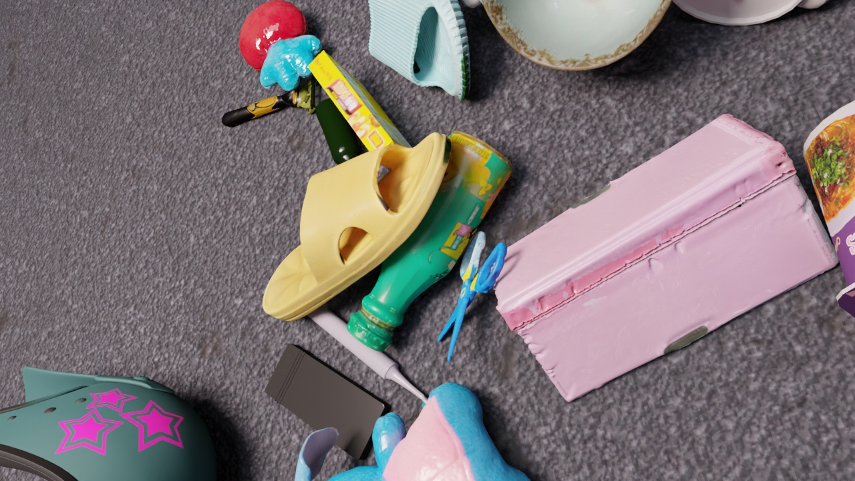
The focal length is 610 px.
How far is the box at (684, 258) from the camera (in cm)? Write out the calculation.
Edge pixels: (509, 328), (797, 174)
True span parallel to the image plane ≈ 26.3 cm
Span in pixels = √((797 - 509)² + (328 - 174)²) = 327 px
Depth = focal length · true span / span in pixels = 610 · 26.3 / 327 = 49.1 cm
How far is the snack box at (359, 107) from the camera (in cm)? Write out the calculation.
Edge pixels: (318, 54), (388, 144)
True span parallel to the image plane ≈ 11.8 cm
Span in pixels = √((388 - 318)² + (144 - 54)²) = 114 px
Depth = focal length · true span / span in pixels = 610 · 11.8 / 114 = 63.1 cm
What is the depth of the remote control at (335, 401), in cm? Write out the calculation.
Edge pixels: (275, 367), (371, 432)
True span parallel to the image plane ≈ 11.4 cm
Span in pixels = √((371 - 275)² + (432 - 367)²) = 116 px
Depth = focal length · true span / span in pixels = 610 · 11.4 / 116 = 59.9 cm
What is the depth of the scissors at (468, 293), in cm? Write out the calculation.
Edge pixels: (500, 243), (449, 361)
True span parallel to the image plane ≈ 11.4 cm
Span in pixels = √((500 - 449)² + (361 - 243)²) = 129 px
Depth = focal length · true span / span in pixels = 610 · 11.4 / 129 = 53.9 cm
